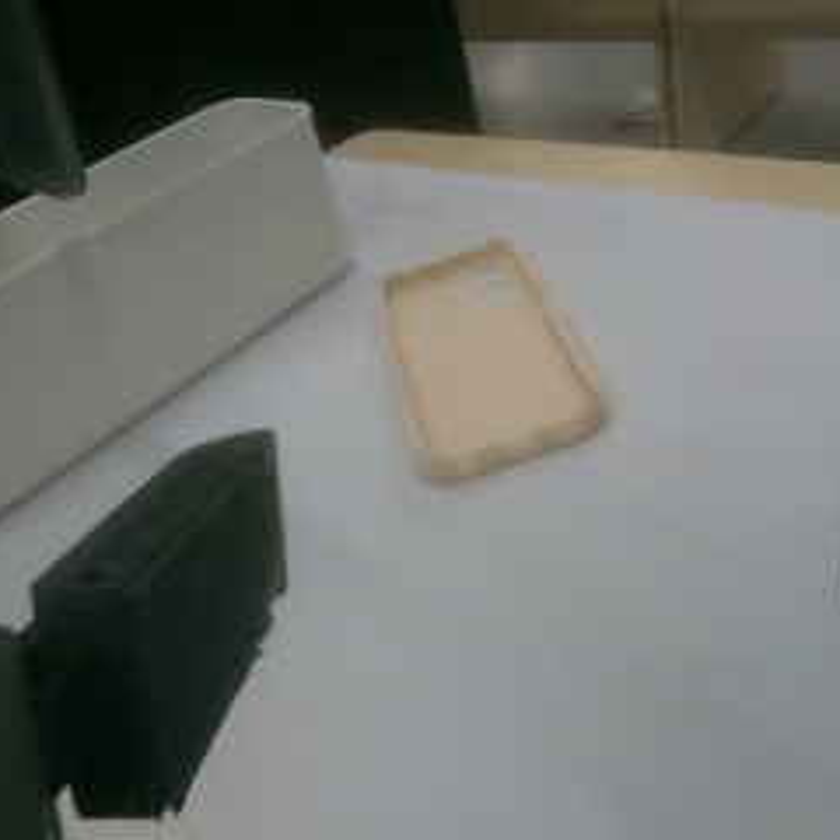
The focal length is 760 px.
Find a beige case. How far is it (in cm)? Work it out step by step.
Position in the image: (484, 362)
Edge pixels: (397, 387), (563, 332)
Size in the image = √((563 − 397)² + (387 − 332)²) = 175 px
Real size ≈ 8.3 cm
Distance = focal length × real size / size in the image = 760 × 8.3 / 175 = 36.0 cm
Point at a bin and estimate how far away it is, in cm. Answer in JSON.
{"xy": [57, 316], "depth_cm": 34.1}
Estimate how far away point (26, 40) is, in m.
0.288
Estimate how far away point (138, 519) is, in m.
0.074
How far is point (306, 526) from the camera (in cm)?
30.6
